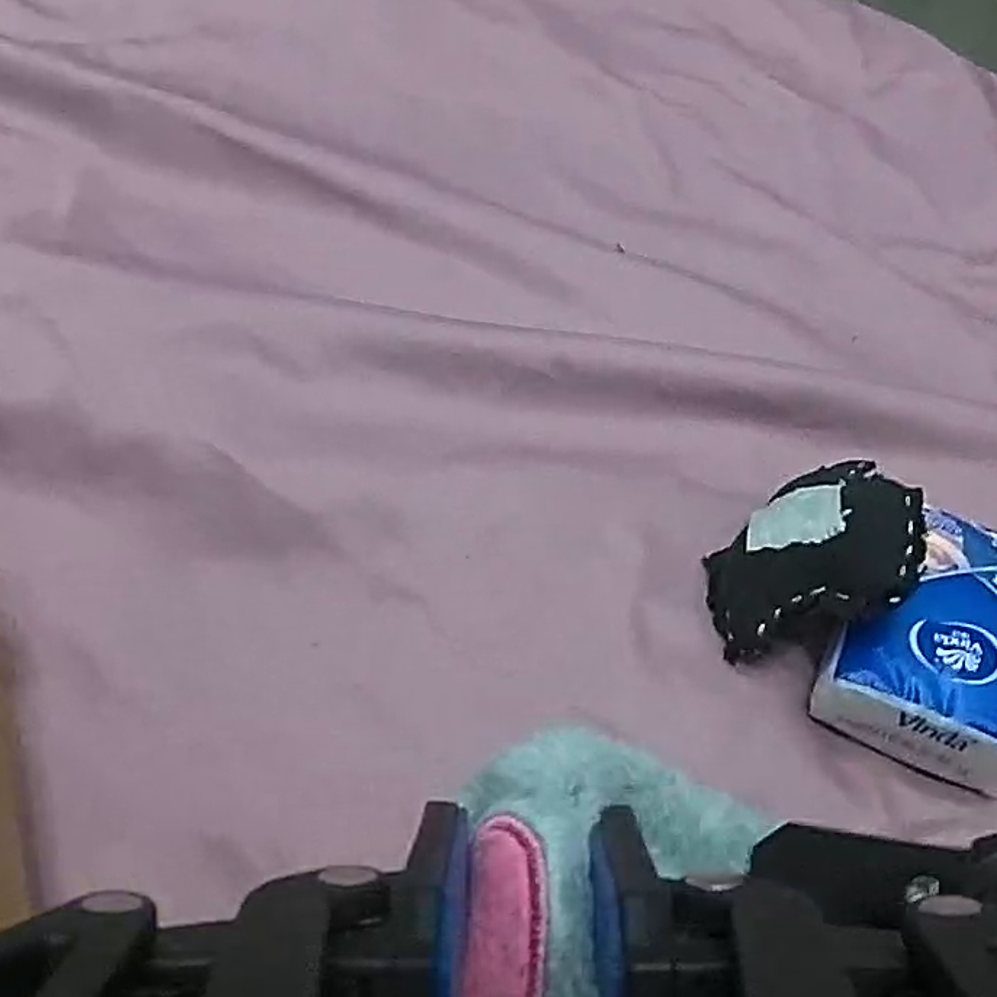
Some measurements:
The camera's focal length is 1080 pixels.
To centre the blue tissue pack near column 944, row 678 in the photo, should the camera be panned left or right? right
Looking at a transparency of this image from its reverse side, is the black fabric toy near column 830, row 546 to the right or left? left
